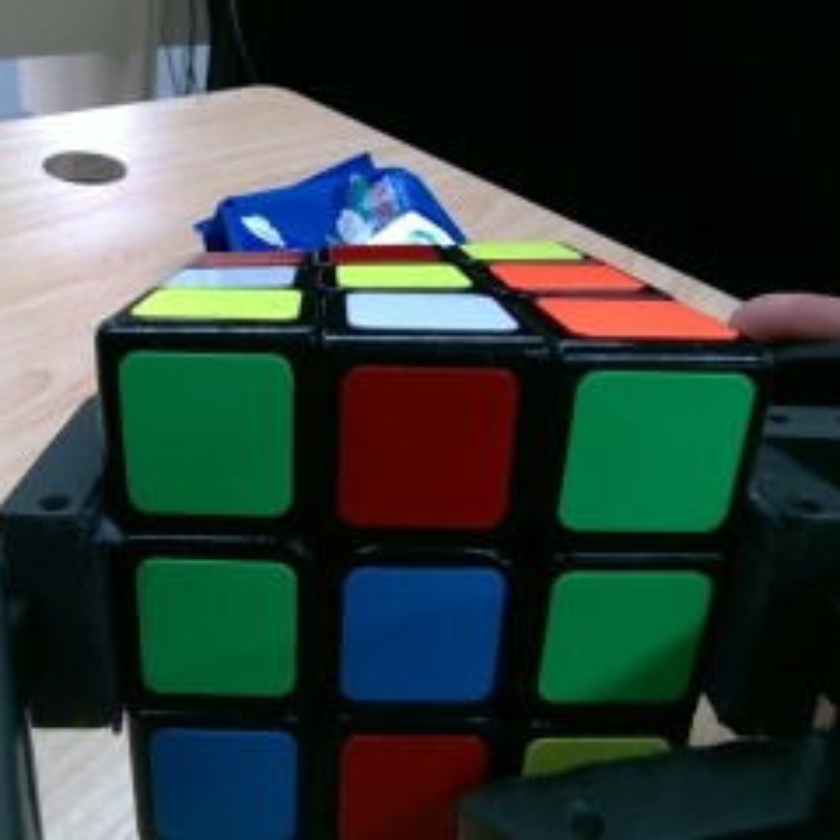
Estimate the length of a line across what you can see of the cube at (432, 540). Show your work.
Real size ~ 6.0 cm
Opposite edges: (114, 549), (737, 533)
Size in pixels = sqrt((737 - 114)**2 + (549 - 533)**2) = 623 px
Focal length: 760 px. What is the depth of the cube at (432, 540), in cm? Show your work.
Depth = focal length * real size / size in pixels = 760 * 6.0 / 623 = 7.3 cm
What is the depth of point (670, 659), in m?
0.075
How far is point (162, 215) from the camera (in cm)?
42.8
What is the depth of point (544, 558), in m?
0.072
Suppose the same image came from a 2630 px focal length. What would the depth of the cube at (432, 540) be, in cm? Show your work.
Depth = focal length * real size / size in pixels = 2630 * 6.0 / 623 = 25.3 cm
